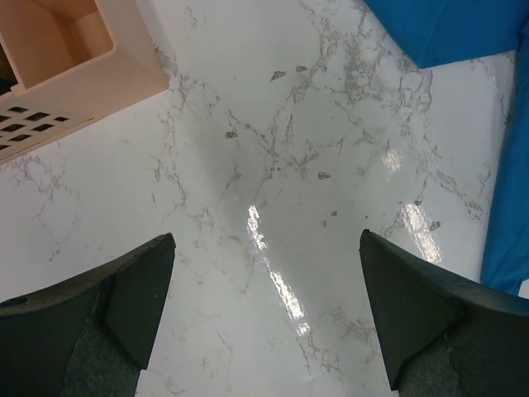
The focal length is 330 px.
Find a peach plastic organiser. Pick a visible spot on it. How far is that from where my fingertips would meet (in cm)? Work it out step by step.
Where the fingertips would meet: at (265, 240), depth ≈ 14.9 cm
Peach plastic organiser: at (85, 86), depth ≈ 21.3 cm
Ahead = object depth - fingertip depth = 21.3 - 14.9 = 6.4 cm
Right of the fingertips ≈ -12.0 cm
Down from the fingertips ≈ -9.4 cm
Distance = √(ahead² + right² + down²) = √(6.4² + (-12.0)² + (-9.4)²) = 16.5 cm
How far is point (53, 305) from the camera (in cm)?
6.9
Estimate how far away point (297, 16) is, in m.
0.263
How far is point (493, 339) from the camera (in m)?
0.061
